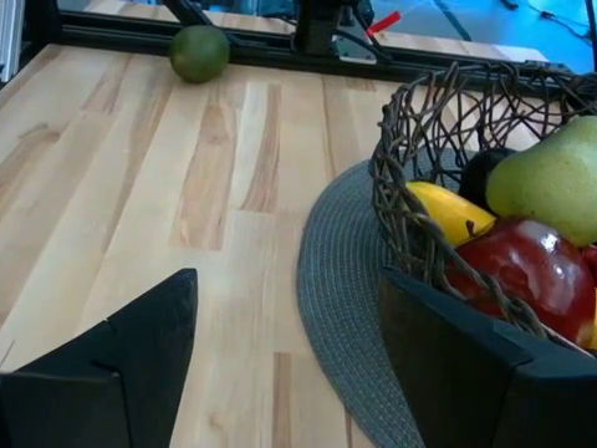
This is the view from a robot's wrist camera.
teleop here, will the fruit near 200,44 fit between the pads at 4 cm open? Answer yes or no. No
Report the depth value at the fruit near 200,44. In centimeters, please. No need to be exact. Close to 47 cm.
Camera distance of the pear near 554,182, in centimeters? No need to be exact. Somewhere near 26 cm.
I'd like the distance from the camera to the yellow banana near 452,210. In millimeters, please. The yellow banana near 452,210 sits about 298 mm away.
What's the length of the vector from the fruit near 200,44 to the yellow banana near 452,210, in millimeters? Looks like 337 mm.
